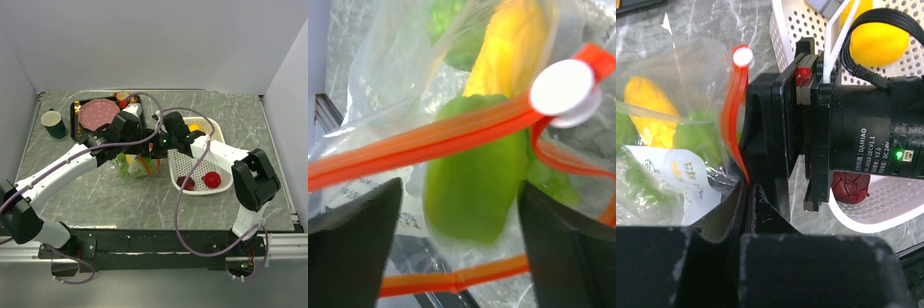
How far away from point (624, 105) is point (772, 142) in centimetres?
23.4

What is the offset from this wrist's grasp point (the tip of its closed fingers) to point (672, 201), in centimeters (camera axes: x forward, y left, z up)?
(16.4, 11.3, -4.2)

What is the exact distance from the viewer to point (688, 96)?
0.319 m

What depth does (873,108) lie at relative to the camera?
0.462ft

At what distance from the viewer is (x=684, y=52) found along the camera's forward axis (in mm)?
317

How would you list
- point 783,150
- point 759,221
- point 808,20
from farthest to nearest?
point 808,20
point 783,150
point 759,221

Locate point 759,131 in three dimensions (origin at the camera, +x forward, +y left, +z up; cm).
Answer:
(13.4, 0.6, 1.2)

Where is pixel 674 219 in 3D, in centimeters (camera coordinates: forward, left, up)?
(32.2, 12.5, -8.6)

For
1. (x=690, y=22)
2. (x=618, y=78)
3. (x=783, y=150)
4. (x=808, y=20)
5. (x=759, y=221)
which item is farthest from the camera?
(x=808, y=20)

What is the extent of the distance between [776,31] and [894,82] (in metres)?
0.197

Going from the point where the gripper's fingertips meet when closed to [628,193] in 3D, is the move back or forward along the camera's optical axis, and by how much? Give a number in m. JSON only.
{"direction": "forward", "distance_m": 0.153}

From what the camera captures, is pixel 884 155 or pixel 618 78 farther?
pixel 618 78

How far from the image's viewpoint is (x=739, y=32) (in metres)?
0.338

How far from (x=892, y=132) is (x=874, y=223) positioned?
219mm

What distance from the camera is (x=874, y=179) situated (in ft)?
1.377

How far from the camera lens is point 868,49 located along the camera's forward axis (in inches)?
13.52

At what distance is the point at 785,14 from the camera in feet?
1.153

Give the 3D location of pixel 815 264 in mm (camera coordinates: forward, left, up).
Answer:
(31, -6, -14)

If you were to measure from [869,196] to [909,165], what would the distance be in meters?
0.266

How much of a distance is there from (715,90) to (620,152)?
0.458 feet

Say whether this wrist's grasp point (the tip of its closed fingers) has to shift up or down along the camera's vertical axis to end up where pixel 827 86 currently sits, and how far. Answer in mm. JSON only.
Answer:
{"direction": "up", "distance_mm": 51}

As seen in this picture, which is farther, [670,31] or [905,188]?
[905,188]

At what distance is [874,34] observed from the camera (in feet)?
1.111

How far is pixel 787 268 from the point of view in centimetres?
3.1

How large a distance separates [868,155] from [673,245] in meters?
0.133

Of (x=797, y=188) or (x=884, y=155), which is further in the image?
(x=797, y=188)

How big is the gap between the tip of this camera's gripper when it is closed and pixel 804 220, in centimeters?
25.8
